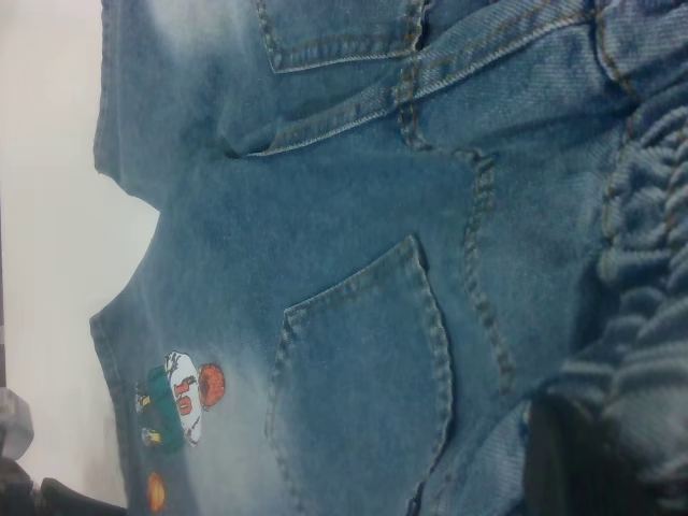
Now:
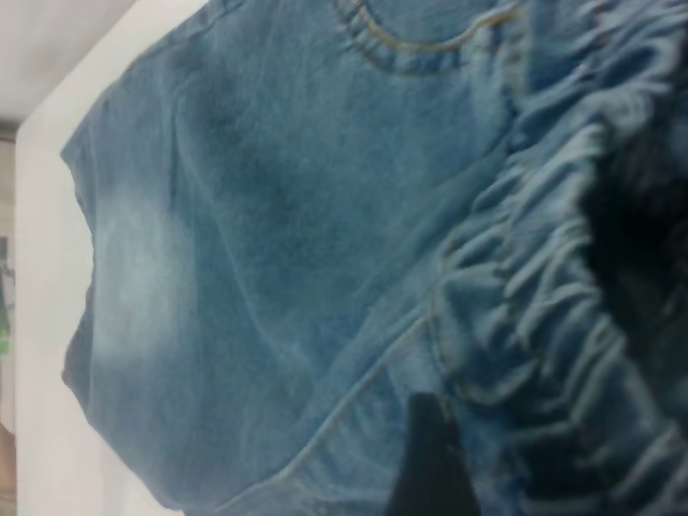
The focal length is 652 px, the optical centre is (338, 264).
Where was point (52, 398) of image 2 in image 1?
[45, 234]
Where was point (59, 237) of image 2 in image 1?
[50, 75]
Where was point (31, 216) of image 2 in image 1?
[17, 73]
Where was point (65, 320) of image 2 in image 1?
[58, 152]
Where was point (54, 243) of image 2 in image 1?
[44, 85]
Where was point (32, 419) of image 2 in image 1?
[23, 268]
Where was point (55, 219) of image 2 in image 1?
[45, 61]
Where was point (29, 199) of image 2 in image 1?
[15, 58]
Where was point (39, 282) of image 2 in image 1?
[27, 132]
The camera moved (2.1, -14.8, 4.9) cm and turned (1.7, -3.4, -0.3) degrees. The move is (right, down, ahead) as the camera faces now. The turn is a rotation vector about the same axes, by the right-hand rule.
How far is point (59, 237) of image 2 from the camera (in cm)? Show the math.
Match in image 1: (50, 75)
Lens distortion: small
With the camera's turn undone = (50, 75) rotated by (-1.7, 3.4, 0.3) degrees = (98, 99)
Parallax in y = 99 − 237 = -138 px
Pixels from centre = 99 − 264 = -165 px
Depth = (focal length × move down − pixels from centre × move ahead) ÷ parallax = (652 × (-14.8) − (-165) × 4.9) ÷ (-138) = (-9649.6 − (-808.5)) ÷ (-138) = -8841.1 ÷ (-138) = 64.1 cm
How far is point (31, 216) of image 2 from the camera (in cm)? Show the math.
Match in image 1: (17, 73)
Lens distortion: small
With the camera's turn undone = (17, 73) rotated by (-1.7, 3.4, 0.3) degrees = (67, 97)
Parallax in y = 97 − 216 = -119 px
Pixels from centre = 97 − 264 = -167 px
Depth = (focal length × move down − pixels from centre × move ahead) ÷ parallax = (652 × (-14.8) − (-167) × 4.9) ÷ (-119) = (-9649.6 − (-818.3)) ÷ (-119) = -8831.3 ÷ (-119) = 74.2 cm
